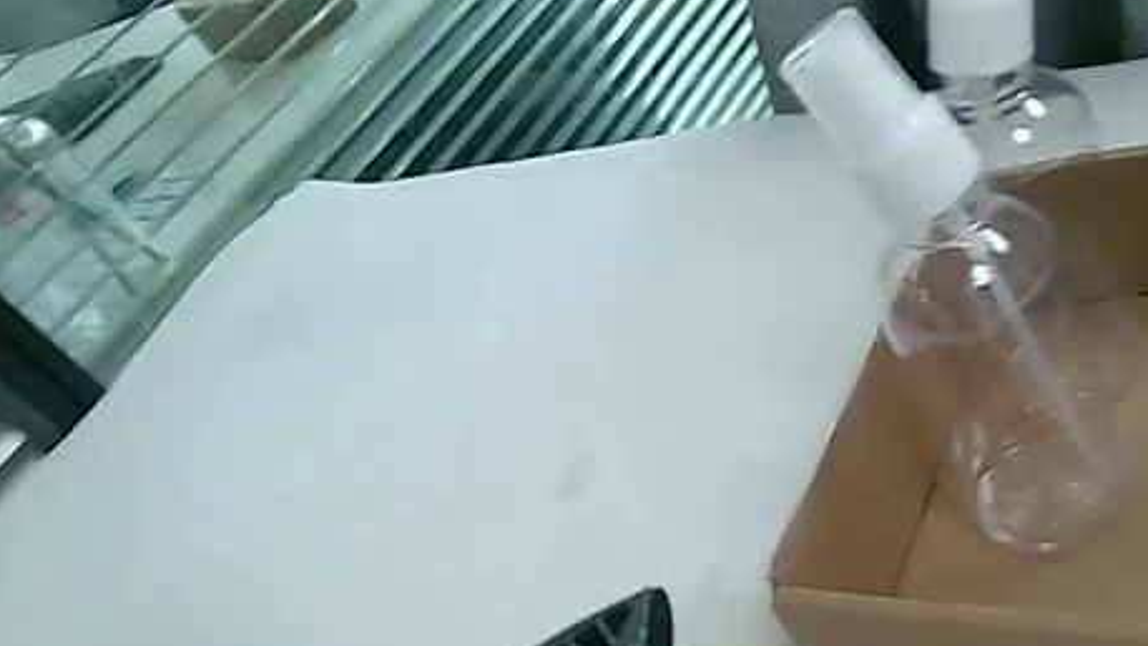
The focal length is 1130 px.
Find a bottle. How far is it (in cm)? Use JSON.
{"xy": [993, 330], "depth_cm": 24.7}
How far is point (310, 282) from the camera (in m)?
0.607
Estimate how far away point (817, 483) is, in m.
0.278
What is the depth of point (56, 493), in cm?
56.7
